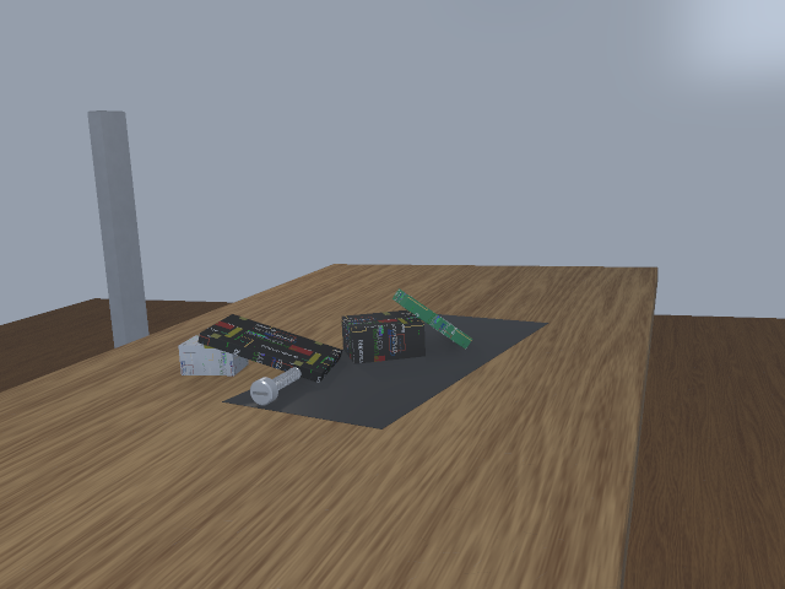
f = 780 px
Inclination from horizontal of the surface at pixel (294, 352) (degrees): 18
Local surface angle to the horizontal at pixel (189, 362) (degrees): 90
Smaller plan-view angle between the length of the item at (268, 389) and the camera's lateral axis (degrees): 68
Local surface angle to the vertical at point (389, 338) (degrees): 0
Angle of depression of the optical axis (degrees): 11
